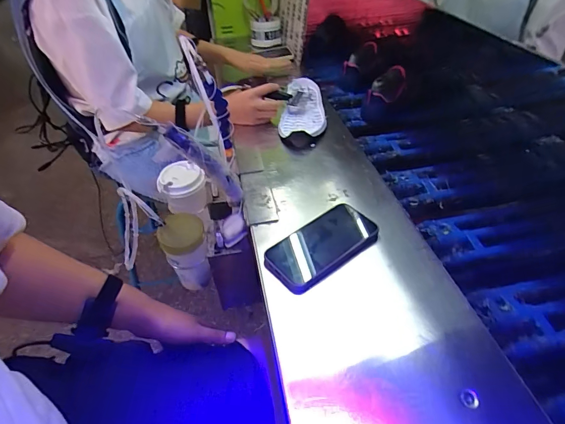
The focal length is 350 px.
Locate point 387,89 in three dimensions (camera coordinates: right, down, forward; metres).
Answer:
(0.239, -0.280, 0.802)

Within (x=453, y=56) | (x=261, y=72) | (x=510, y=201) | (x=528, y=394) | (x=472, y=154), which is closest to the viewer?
(x=528, y=394)

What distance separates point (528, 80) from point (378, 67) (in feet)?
1.687

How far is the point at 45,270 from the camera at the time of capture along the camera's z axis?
0.429m

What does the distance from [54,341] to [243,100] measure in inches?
21.99

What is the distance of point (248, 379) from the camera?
0.515 meters

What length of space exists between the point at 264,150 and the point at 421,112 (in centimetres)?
39.5

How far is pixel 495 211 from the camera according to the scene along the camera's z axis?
60.5cm

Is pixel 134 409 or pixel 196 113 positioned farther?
pixel 196 113

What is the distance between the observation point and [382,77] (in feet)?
2.605

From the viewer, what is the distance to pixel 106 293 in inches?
17.69

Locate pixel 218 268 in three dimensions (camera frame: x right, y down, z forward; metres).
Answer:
(-0.111, 0.097, 0.607)

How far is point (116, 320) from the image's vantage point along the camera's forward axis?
1.541 feet

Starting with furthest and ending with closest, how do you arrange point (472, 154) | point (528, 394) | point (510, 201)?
point (472, 154), point (510, 201), point (528, 394)

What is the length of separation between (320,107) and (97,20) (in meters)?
0.476

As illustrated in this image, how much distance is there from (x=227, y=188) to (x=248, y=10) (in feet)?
3.326

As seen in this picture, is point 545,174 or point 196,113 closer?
point 545,174

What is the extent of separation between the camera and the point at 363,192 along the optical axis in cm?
59.0

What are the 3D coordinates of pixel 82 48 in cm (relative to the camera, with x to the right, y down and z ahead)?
(-37.9, -31.0, 66.5)

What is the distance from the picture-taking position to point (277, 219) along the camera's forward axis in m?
0.549

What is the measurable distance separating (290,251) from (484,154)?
49.0cm

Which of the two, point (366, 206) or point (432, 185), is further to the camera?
point (432, 185)

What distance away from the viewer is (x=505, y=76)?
1107mm
